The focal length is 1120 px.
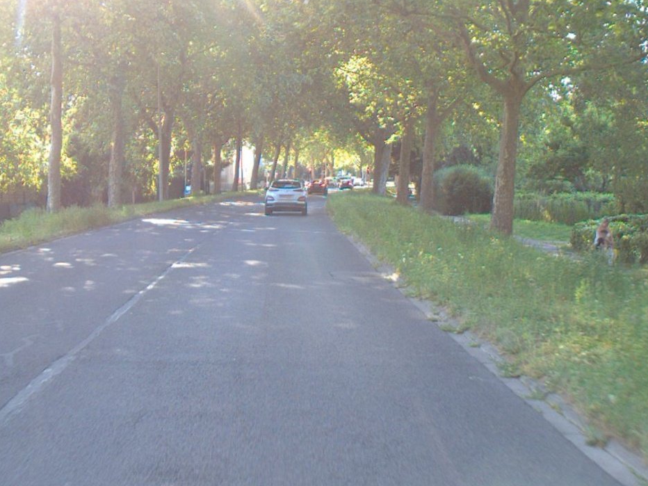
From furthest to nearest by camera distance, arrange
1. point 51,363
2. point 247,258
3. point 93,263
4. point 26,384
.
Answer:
point 247,258, point 93,263, point 51,363, point 26,384

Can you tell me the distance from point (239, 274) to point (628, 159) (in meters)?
23.4

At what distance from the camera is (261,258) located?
2252cm

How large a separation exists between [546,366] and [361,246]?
701 inches

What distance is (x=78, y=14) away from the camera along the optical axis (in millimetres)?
31835

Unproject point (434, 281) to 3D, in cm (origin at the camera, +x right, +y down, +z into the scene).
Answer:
(144, 48, 1478)

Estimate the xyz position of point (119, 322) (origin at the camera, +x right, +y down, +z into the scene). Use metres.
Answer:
(-2.23, 0.83, 12.21)

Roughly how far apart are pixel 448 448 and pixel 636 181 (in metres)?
29.1

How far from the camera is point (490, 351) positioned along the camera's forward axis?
34.4 feet

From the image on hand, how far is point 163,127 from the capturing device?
66.7 meters

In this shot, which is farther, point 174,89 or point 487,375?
point 174,89

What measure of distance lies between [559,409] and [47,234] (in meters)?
22.3

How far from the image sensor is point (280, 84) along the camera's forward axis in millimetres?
77495

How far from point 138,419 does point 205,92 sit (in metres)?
66.1

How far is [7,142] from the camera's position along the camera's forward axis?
169 ft

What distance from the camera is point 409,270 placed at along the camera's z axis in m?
17.3

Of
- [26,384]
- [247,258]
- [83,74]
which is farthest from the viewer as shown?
[83,74]

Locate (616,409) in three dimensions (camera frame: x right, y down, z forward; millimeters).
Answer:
(1816, 980, 7121)

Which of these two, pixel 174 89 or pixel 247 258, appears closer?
pixel 247 258

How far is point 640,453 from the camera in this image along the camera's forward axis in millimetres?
6474

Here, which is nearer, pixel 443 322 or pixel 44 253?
pixel 443 322

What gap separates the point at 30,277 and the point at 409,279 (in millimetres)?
5998

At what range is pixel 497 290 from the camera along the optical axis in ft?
46.9
